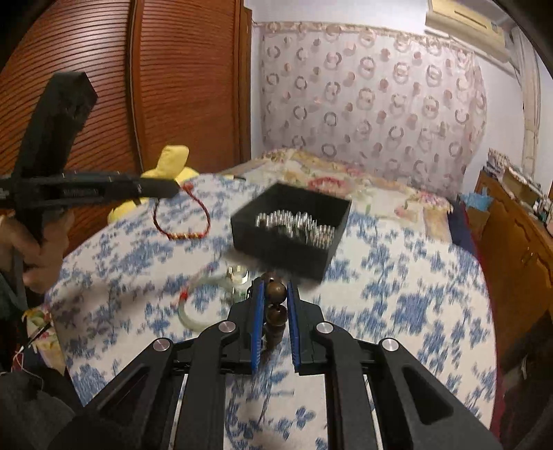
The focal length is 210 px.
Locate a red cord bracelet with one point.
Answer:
[181,216]

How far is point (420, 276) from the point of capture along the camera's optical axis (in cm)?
25.1

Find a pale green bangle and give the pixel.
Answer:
[193, 305]

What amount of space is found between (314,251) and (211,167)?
1.151m

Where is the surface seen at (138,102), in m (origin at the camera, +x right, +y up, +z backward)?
(-0.570, 0.543, -0.625)

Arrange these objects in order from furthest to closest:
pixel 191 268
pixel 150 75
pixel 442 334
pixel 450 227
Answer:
1. pixel 450 227
2. pixel 150 75
3. pixel 191 268
4. pixel 442 334

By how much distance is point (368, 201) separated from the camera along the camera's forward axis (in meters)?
1.025

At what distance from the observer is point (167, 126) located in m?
0.817

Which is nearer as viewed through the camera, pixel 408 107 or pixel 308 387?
pixel 308 387

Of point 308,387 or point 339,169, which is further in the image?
point 339,169

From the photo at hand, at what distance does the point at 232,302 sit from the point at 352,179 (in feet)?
3.959

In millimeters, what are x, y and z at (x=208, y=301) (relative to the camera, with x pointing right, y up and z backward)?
(-76, -77, -227)

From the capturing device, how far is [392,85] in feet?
4.412

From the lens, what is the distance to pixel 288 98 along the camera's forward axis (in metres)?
1.869

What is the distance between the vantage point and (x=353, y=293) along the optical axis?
9.33 inches

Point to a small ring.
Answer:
[236, 273]

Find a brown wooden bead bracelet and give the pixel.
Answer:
[276,294]

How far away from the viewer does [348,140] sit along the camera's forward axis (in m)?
1.849

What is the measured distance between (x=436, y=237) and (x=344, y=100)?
5.049ft

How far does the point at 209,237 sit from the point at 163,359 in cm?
27.1

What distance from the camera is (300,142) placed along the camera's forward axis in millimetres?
2094
